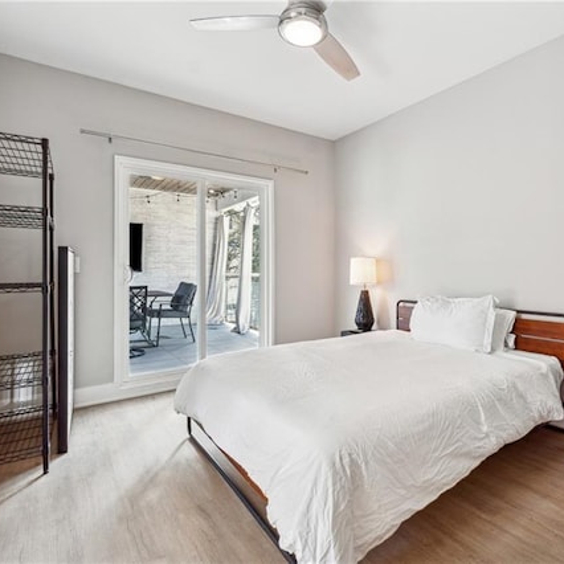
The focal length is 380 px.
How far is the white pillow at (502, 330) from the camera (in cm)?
284.7
